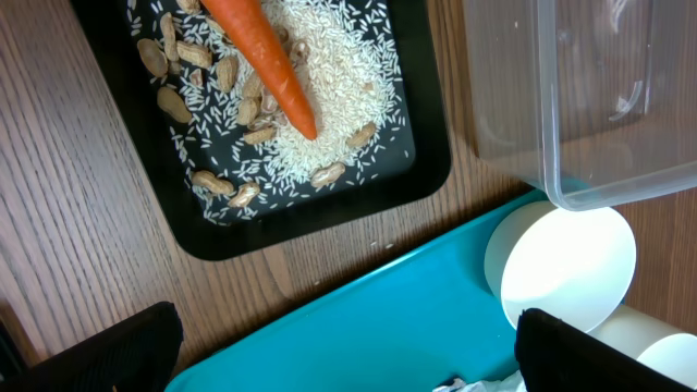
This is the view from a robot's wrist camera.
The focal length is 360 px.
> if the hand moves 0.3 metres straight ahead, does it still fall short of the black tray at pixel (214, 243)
nope
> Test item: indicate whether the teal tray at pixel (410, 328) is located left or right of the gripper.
Pretty sure it's right.
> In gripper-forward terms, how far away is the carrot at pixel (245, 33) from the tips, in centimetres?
Approx. 15.1 centimetres.
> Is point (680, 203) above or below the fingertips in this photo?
In the photo, point (680, 203) is above the fingertips.
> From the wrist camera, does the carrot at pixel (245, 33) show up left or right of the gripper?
Should be left.
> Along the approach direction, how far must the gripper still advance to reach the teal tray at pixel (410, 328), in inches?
About 6.3 inches, forward only.
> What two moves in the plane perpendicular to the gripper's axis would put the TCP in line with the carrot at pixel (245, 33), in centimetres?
To center the carrot at pixel (245, 33) on the tool axis, the gripper moves 5.9 centimetres to the left and 6.8 centimetres up.
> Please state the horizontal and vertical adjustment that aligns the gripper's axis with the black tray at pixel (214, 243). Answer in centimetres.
Go 9.3 centimetres to the left and 6.3 centimetres down.
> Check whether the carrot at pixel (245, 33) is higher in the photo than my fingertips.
Yep.
